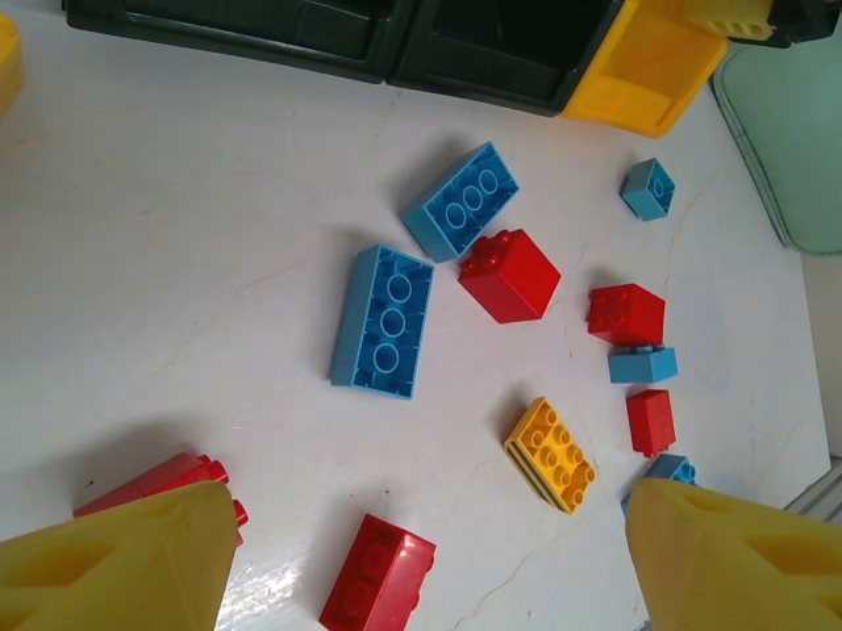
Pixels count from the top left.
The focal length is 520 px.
(1) If things can only be pushed rightward in the camera's view, which of the red brick at (379,575) or the yellow brick at (551,452) should be pushed to widen the gap between them?
A: the red brick
B: the yellow brick
Solution: B
(2) Which of the red brick at (379,575) or the yellow brick at (551,452) survives longer if the picture is cropped upward from its bottom?
A: the red brick
B: the yellow brick
Solution: B
(3) Facing the camera, which way do I nudge the yellow brick at (551,452) so it gets nearer the red brick at (379,575), my left or right?
A: right
B: left
Solution: A
